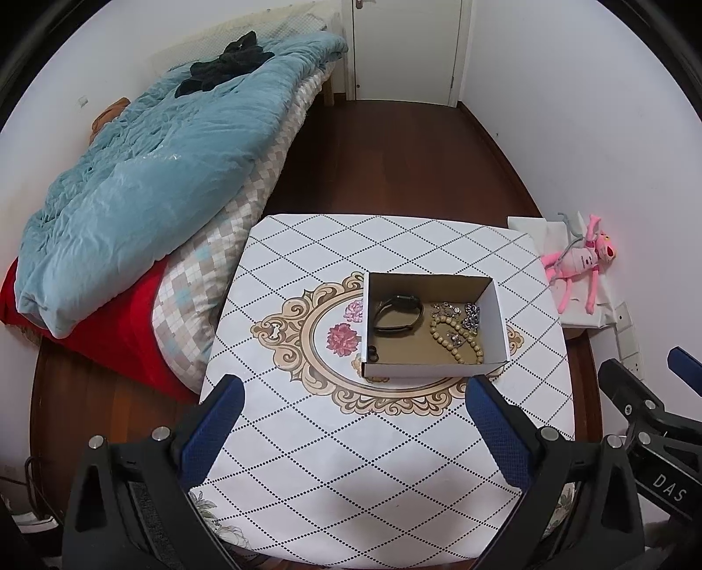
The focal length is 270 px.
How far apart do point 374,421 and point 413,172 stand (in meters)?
1.26

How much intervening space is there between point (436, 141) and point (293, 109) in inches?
40.21

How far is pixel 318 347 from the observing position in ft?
1.20

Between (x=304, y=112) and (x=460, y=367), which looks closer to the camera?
(x=460, y=367)

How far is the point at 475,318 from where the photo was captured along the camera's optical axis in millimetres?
370

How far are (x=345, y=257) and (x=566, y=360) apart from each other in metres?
0.42

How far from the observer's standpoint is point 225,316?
389 millimetres

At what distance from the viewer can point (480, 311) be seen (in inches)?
14.45

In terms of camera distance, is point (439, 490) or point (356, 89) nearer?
point (439, 490)

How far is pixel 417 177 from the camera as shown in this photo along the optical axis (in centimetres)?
123.0

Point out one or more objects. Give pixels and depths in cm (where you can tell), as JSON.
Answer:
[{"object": "small cardboard box", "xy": [496, 316], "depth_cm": 31.5}, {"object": "black wristband", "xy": [397, 315], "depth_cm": 38.4}, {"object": "blue quilt", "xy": [145, 184], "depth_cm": 33.2}, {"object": "white door", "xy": [408, 48]}, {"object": "pink plush toy", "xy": [579, 263], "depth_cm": 63.8}, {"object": "wooden bead bracelet", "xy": [437, 335]}]

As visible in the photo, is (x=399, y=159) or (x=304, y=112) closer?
(x=304, y=112)

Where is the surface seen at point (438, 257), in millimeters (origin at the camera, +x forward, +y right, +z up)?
(435, 144, 68)

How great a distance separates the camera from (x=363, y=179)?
122.3 centimetres

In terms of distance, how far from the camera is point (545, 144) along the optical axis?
0.83 meters

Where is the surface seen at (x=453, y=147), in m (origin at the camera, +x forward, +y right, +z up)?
(1.392, 0.618, 0.923)

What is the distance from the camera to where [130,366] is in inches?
16.69

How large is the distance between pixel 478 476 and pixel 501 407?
294mm
